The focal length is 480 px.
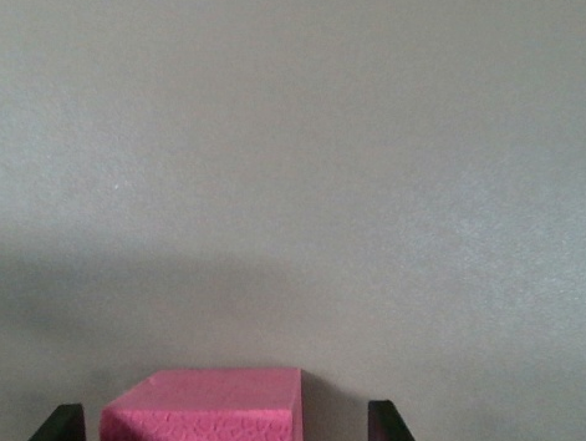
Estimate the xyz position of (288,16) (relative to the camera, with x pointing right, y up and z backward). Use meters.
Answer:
(-0.002, 0.090, -0.216)

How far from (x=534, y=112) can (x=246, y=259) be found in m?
0.134

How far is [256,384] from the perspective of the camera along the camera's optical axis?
0.170 meters

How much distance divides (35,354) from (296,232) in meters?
0.129

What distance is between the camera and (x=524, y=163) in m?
0.203

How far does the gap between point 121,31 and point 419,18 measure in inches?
5.29

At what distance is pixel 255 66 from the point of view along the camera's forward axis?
21.4 centimetres

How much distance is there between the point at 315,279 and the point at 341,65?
0.093m

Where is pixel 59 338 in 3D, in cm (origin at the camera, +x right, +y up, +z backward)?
(-10.5, -5.3, -20.6)

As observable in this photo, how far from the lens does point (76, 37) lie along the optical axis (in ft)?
0.725

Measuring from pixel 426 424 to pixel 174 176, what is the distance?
147mm

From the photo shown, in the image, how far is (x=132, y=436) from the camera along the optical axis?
13.7 cm

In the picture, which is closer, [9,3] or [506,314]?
[506,314]

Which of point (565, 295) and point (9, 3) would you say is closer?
point (565, 295)

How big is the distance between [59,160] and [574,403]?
240 millimetres

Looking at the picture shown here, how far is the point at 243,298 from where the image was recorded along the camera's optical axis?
0.204 meters

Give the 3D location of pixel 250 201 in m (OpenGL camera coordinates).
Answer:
(-0.018, 0.008, -0.208)

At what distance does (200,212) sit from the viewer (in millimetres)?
209

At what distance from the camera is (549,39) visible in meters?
0.208

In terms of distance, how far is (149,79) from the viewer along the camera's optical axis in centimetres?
21.7
